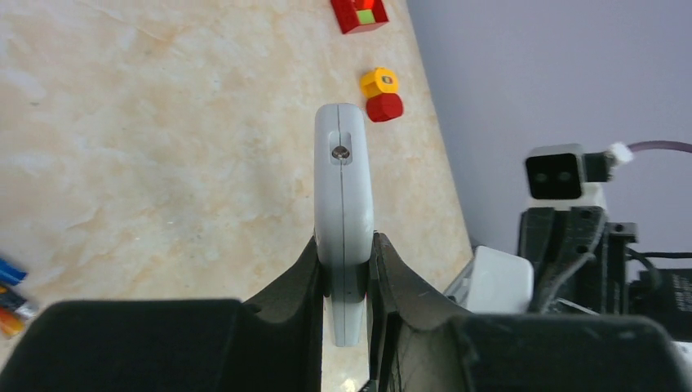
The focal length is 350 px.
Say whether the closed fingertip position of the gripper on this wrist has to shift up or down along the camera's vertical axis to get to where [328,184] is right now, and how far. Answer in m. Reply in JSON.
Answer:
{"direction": "up", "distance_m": 0.023}

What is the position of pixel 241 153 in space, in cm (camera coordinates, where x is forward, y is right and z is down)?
(37.6, -11.8, -4.6)

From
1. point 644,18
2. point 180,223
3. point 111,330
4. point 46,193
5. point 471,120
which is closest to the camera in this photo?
point 111,330

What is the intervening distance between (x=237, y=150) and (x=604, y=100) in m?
0.629

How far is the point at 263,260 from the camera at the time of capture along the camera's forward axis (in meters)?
0.378

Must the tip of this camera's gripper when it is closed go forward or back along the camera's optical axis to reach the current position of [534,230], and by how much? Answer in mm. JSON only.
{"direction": "forward", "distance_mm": 119}

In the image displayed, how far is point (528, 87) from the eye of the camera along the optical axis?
682 mm

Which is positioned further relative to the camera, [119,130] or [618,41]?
[618,41]

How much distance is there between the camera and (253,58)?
406mm

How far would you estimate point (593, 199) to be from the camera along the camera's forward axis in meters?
0.275

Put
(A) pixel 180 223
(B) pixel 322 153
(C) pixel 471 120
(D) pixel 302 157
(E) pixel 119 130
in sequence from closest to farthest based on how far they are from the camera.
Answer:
(B) pixel 322 153 → (E) pixel 119 130 → (A) pixel 180 223 → (D) pixel 302 157 → (C) pixel 471 120

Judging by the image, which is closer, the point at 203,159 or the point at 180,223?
the point at 180,223

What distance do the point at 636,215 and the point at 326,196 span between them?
747 mm

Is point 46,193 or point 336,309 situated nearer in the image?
point 336,309

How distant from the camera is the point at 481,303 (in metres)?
0.206

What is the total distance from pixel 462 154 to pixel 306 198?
482mm

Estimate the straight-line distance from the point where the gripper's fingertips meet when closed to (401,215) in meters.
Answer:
0.449

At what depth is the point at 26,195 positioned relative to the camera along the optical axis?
0.242 meters

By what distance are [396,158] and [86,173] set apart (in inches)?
17.28

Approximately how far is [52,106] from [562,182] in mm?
400

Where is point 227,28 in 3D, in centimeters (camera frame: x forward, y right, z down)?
(38.5, -13.7, -18.5)

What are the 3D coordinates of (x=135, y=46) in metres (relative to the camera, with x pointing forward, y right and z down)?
(0.310, -0.192, -0.133)

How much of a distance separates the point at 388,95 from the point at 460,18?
0.316 m

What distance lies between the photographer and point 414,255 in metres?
0.605

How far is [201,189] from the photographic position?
33.8 cm

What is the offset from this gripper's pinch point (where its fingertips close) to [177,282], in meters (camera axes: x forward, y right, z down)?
(0.159, -0.154, 0.056)

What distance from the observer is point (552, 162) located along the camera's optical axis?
0.287 meters
